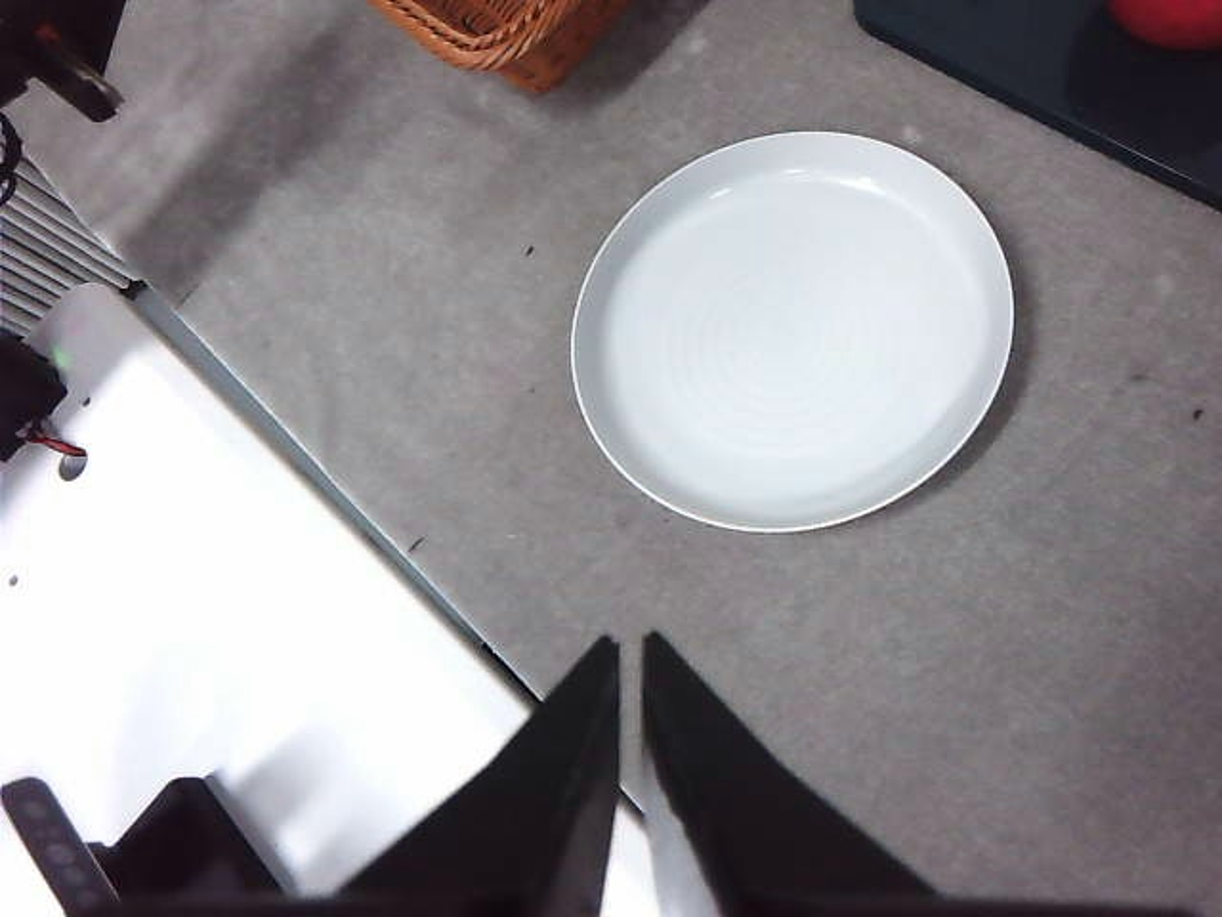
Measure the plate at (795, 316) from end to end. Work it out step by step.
True size ≈ 18.5 cm
Edge pixels: (573, 331), (1011, 331)
Apparent size = 1011 − 573 = 438 px
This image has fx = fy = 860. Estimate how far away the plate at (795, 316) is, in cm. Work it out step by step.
Depth = focal length × true size / apparent size = 860 × 18.5 / 438 = 36.3 cm
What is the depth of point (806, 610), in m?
0.345
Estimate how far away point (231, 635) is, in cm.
41.9
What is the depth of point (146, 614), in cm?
43.7
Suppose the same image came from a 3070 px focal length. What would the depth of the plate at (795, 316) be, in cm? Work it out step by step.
Depth = focal length × true size / apparent size = 3070 × 18.5 / 438 = 129.7 cm
